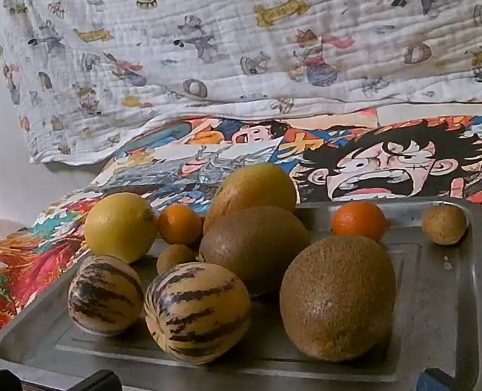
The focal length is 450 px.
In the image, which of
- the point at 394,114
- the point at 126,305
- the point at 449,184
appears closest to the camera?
the point at 126,305

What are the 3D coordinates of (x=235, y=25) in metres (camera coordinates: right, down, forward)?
(-0.010, -0.232, 0.590)

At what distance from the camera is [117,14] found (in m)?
0.654

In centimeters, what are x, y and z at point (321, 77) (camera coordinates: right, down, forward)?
(10.3, -15.7, 58.0)

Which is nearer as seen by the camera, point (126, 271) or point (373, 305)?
point (373, 305)

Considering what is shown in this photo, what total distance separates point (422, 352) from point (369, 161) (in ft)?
0.828

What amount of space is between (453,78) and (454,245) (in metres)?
0.358

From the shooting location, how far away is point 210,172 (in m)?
0.515

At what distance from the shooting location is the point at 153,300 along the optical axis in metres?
0.208

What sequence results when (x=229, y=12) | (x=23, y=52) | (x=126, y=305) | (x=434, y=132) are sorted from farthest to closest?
(x=23, y=52)
(x=229, y=12)
(x=434, y=132)
(x=126, y=305)

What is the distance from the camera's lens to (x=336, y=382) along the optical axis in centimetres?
18.5

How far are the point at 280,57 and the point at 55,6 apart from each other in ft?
1.338

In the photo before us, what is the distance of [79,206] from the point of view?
49.7 cm

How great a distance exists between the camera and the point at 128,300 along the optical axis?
25.5 centimetres

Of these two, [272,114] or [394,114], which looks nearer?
[394,114]

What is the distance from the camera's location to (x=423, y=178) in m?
0.353

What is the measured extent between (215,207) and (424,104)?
0.361 m

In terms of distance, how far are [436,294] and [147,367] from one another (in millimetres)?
160

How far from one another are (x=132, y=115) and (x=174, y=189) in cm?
28.7

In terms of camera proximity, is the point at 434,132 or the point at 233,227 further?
the point at 434,132

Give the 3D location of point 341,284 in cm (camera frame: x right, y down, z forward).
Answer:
(4.2, 3.7, 18.6)

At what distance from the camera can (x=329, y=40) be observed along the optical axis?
1.823ft

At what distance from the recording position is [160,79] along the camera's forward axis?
67.0 cm
